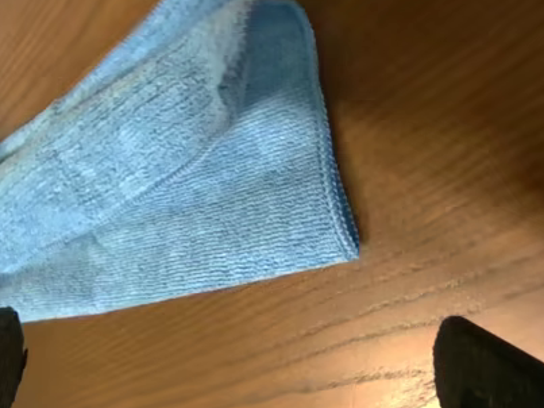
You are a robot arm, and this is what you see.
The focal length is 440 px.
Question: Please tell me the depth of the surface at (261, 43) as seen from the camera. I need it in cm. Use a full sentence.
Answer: The distance from the camera to the surface at (261, 43) is 17.0 cm.

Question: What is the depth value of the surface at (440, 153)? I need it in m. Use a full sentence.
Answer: Along the camera's viewing axis, the surface at (440, 153) is 0.156 m out.

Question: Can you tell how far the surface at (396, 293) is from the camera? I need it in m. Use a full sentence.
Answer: Along the camera's viewing axis, the surface at (396, 293) is 0.167 m out.

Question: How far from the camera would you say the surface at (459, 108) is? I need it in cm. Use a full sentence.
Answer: The surface at (459, 108) sits 15.2 cm from the camera.

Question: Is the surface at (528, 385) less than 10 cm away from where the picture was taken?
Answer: Yes.

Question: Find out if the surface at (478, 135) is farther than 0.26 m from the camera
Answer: No.

